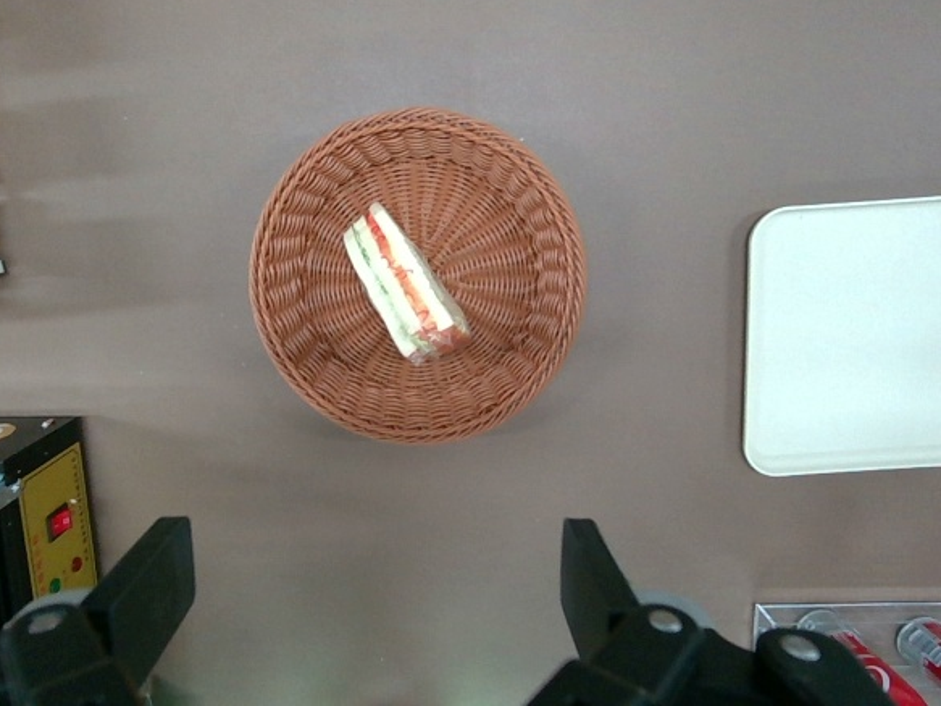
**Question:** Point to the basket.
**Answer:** [523, 189]

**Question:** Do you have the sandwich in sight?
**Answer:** yes

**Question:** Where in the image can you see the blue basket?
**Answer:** no blue basket visible

